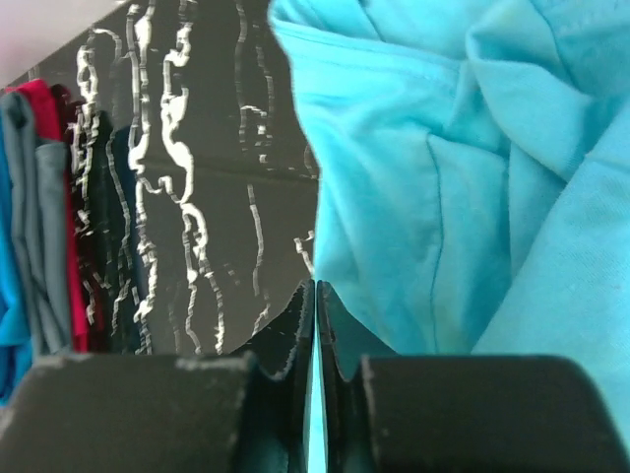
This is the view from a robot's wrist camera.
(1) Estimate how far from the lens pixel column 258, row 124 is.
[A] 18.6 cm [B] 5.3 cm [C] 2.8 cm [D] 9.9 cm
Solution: [A] 18.6 cm
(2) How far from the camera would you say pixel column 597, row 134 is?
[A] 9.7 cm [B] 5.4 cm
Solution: [A] 9.7 cm
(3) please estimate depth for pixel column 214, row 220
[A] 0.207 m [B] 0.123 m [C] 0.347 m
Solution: [A] 0.207 m
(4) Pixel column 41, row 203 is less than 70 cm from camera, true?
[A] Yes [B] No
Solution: [A] Yes
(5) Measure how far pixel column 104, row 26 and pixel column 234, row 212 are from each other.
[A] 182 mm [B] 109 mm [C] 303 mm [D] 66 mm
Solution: [A] 182 mm
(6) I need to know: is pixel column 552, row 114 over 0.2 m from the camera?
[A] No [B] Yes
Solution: [A] No
